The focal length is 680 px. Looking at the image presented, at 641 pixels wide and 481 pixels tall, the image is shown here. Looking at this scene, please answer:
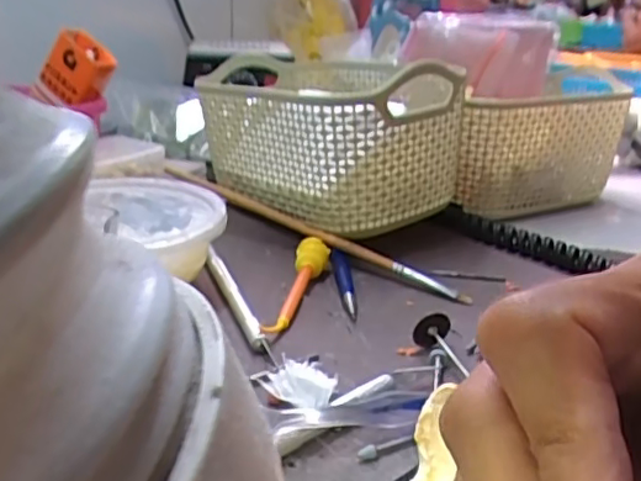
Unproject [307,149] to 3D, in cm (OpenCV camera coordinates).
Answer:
(-0.7, -4.9, 36.9)

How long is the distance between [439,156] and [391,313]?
0.110 metres

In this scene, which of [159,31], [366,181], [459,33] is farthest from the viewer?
[159,31]

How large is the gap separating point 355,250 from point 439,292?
5.3 cm

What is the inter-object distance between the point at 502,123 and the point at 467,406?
0.317 meters

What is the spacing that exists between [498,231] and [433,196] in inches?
1.82

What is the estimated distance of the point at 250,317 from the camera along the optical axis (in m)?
0.304

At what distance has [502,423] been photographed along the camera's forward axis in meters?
0.128

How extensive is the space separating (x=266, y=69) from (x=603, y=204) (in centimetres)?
27.3

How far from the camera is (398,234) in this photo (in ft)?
1.324

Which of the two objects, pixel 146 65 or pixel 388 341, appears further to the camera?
pixel 146 65

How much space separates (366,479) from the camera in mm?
221

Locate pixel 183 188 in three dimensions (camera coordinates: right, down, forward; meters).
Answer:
(-0.073, -0.028, 0.365)

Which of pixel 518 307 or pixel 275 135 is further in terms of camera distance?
pixel 275 135

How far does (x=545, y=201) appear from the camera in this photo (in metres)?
0.472

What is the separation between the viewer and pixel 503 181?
444 mm

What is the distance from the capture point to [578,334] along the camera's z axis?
0.119 metres

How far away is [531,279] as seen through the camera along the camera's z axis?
39.5 centimetres

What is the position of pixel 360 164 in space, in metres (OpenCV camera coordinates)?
(0.021, -0.040, 0.361)

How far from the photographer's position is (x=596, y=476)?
0.112 metres

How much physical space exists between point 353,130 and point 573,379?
0.248 metres

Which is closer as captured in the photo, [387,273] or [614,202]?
[387,273]

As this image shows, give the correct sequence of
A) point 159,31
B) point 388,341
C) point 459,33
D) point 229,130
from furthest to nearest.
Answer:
1. point 159,31
2. point 459,33
3. point 229,130
4. point 388,341
